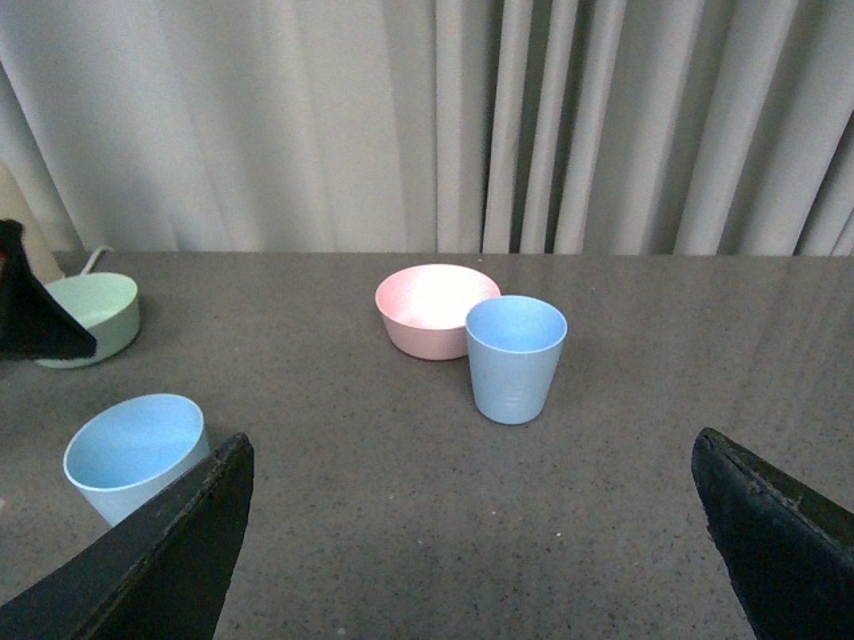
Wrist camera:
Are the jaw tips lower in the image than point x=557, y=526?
No.
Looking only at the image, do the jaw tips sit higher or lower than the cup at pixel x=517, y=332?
In the image, the jaw tips appear lower than the cup at pixel x=517, y=332.
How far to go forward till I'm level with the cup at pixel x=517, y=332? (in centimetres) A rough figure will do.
Along where the gripper points, the separation between its tips and the cup at pixel x=517, y=332 is 30 cm.
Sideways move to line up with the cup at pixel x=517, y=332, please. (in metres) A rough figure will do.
The left/right displacement of the cup at pixel x=517, y=332 relative to the tool tip is 0.07 m right.
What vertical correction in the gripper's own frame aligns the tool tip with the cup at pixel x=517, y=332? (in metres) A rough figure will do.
In the end effector's frame, the vertical correction needed to align with the cup at pixel x=517, y=332 is 0.16 m down.
